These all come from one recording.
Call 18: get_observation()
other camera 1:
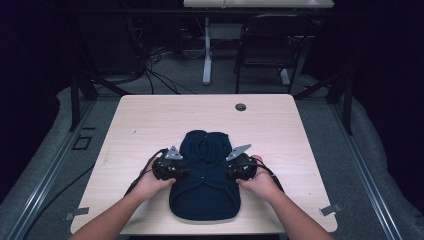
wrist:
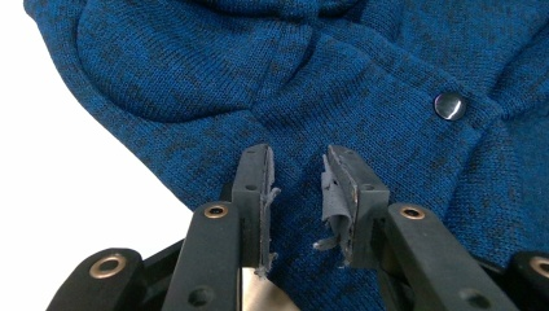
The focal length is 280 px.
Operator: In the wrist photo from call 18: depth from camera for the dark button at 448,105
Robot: 10.1 centimeters
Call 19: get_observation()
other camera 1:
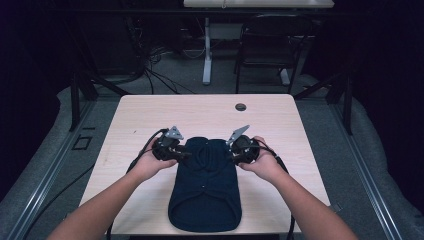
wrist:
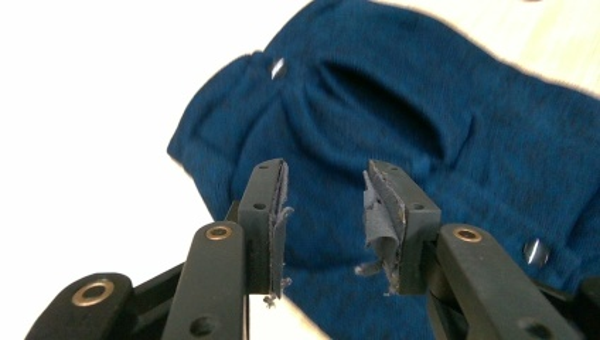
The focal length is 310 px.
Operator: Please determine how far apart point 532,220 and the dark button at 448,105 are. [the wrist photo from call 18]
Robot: 4.8 centimeters
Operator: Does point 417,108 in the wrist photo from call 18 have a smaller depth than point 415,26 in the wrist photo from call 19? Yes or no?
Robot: Yes
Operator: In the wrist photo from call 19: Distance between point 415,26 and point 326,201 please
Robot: 13.7 centimeters
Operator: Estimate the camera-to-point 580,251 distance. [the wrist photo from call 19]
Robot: 16.2 centimeters
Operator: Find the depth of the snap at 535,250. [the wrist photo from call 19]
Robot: 16.2 centimeters
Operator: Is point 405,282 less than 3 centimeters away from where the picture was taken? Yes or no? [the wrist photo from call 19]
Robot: No
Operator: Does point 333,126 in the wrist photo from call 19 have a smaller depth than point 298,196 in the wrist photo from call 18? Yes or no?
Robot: No
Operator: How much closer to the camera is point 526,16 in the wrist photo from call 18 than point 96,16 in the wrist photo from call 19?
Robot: 10.5 centimeters
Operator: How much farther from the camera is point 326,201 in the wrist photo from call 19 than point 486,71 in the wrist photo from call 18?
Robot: 5.0 centimeters
